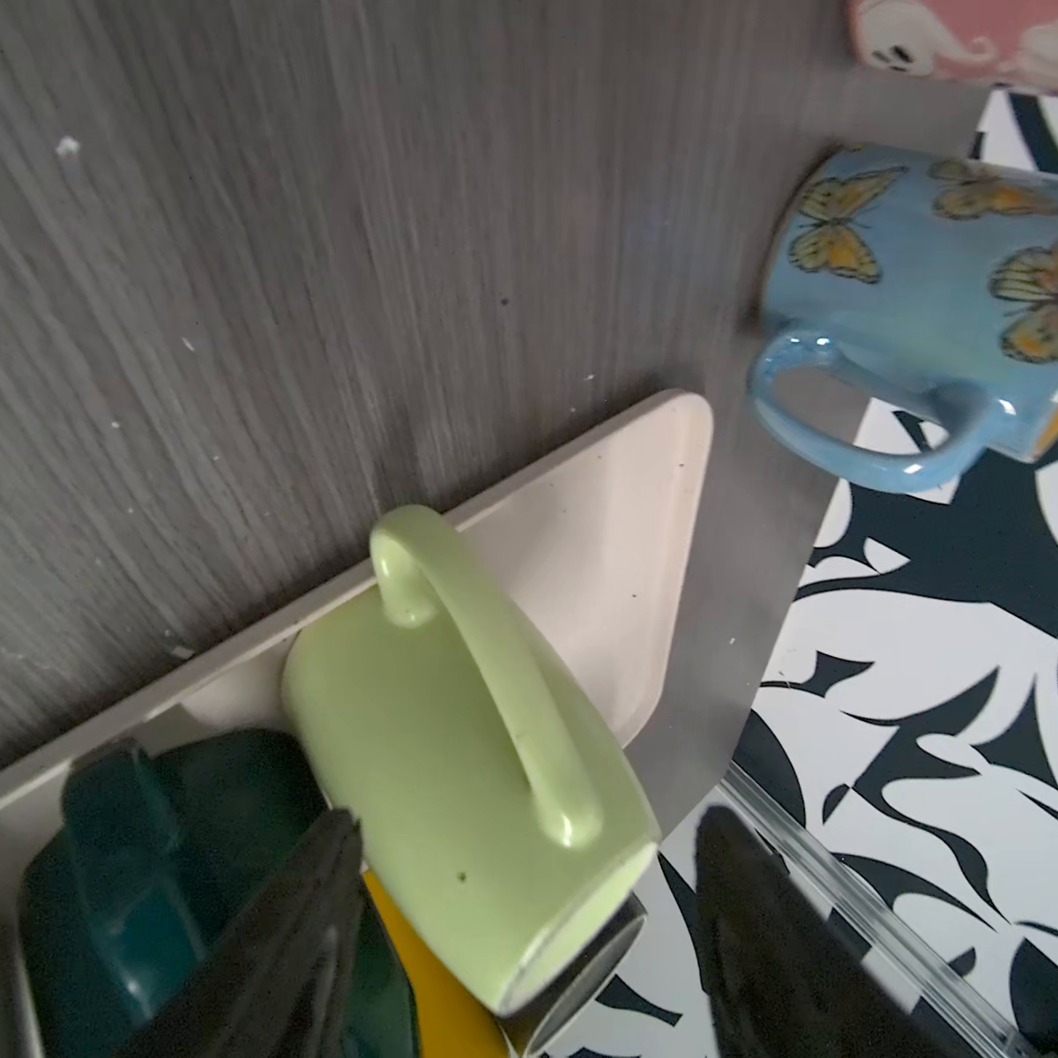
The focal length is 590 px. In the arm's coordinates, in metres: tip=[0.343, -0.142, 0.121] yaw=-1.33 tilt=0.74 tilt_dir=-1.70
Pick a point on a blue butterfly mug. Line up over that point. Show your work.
Blue butterfly mug: at (961, 284)
Spot straight below the gripper: (250, 497)
Error right in the picture: about 0.217 m
Error up in the picture: about 0.023 m
Picture right, in the arm's axes = (cos(yaw), sin(yaw)) = (cos(-1.33), sin(-1.33)) = (0.238, -0.971)
Picture up, in the arm's axes = (-sin(yaw), cos(yaw)) = (0.971, 0.238)
Move = error right * picture right + error up * picture up = 0.217 * (0.238, -0.971) + 0.023 * (0.971, 0.238) = (0.074, -0.205) m
Goal = tip + move = (0.343, -0.142) + (0.074, -0.205) = (0.417, -0.347) m
Distance to move = sqrt(0.074^2 + (-0.205)^2) = 0.218 m
Lined up to begin with (within 0.02 m)? 0.218 >= 0.02, so no
